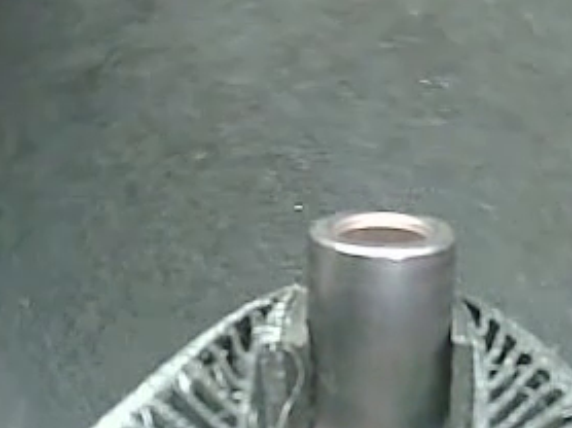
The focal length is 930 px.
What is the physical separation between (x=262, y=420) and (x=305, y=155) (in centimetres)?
13.1

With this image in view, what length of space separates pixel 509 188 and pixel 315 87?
0.06m

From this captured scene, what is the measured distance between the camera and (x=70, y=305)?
0.780ft

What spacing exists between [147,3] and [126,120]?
0.03 metres

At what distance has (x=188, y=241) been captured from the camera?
9.27 inches

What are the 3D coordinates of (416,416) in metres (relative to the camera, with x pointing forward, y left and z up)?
(0.118, -0.016, -0.026)

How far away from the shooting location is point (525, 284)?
0.22m

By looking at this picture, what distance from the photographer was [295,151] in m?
0.23

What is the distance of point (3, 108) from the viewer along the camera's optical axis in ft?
0.83

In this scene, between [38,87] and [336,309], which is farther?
[38,87]

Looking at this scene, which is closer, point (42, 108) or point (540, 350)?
point (540, 350)

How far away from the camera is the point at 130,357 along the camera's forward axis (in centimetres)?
23.2

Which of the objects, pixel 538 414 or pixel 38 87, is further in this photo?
pixel 38 87

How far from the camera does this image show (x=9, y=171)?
0.819 feet

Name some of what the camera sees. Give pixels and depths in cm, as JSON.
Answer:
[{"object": "dark grey metal sleeve", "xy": [383, 313], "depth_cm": 11.3}]

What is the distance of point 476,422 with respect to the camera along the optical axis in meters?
0.10

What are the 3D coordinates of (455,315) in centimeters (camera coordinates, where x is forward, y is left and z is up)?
(12.2, -2.2, -1.3)
